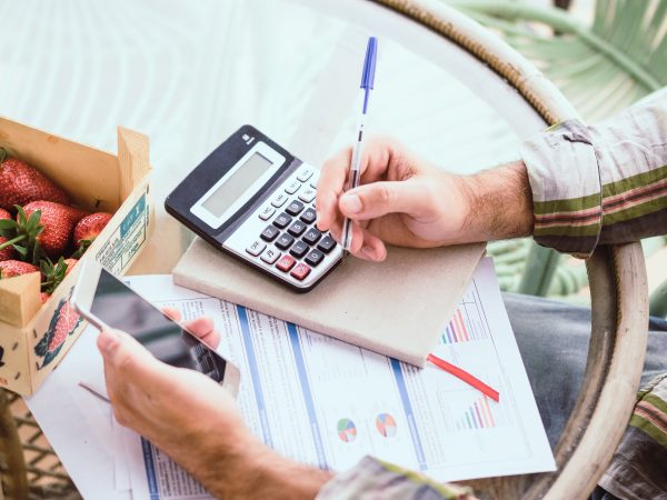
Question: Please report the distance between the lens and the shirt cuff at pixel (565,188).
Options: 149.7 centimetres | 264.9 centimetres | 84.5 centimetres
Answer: 84.5 centimetres

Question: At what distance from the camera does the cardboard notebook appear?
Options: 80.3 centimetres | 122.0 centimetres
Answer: 80.3 centimetres

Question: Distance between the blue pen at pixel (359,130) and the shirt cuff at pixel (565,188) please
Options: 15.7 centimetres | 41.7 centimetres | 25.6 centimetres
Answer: 15.7 centimetres

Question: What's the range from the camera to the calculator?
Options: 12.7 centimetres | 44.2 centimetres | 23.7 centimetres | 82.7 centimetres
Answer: 82.7 centimetres

